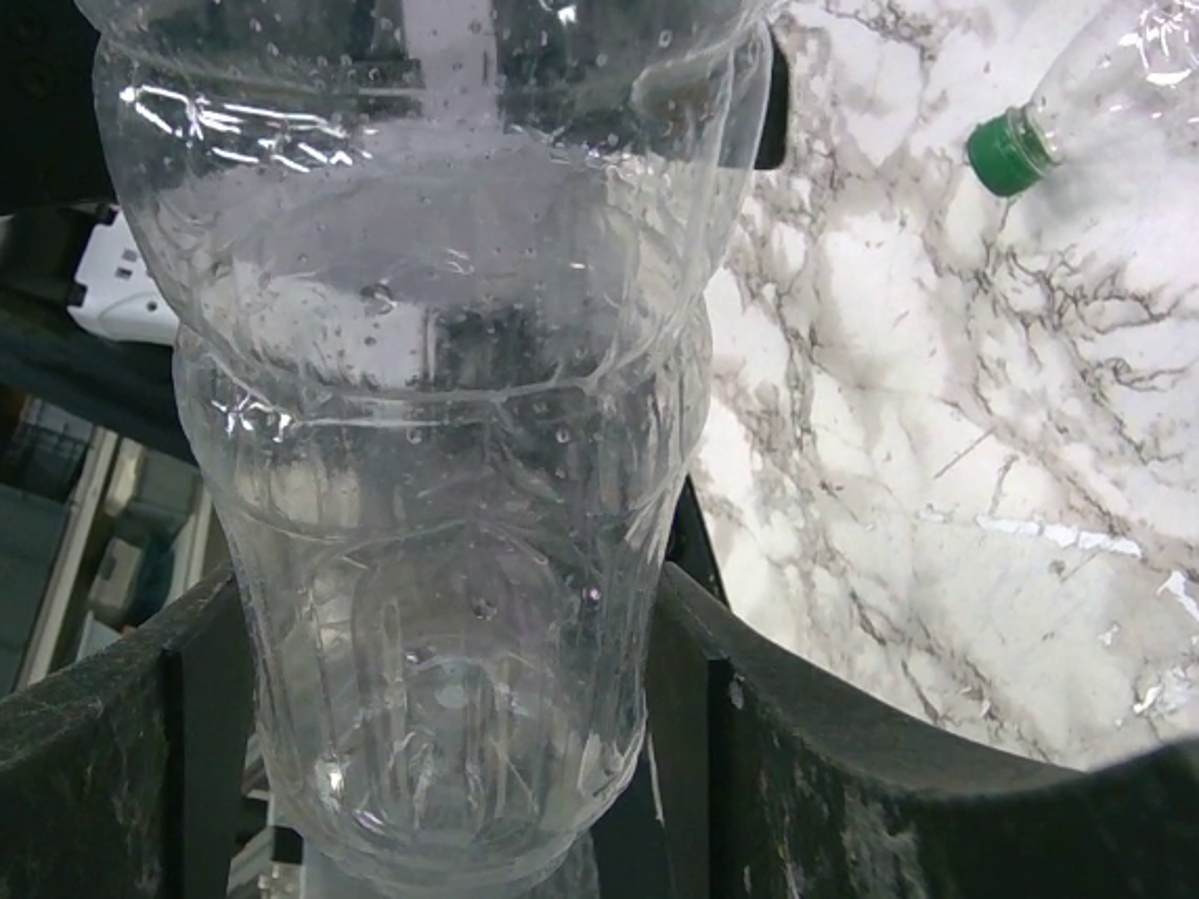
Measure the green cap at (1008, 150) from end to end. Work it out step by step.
Real span ≈ 3.1 cm
Edges: (991, 120), (1029, 188)
Span in pixels = √((1029 − 991)² + (188 − 120)²) = 78 px
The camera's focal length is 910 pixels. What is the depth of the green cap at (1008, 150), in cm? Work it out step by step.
Distance from the camera = focal length × real span ÷ span in pixels = 910 × 3.1 ÷ 78 = 36.2 cm
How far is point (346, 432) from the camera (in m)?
0.101
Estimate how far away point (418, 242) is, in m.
0.090
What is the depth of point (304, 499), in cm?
10.4
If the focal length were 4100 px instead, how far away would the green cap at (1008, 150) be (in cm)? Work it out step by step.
Distance from the camera = focal length × real span ÷ span in pixels = 4100 × 3.1 ÷ 78 = 162.9 cm
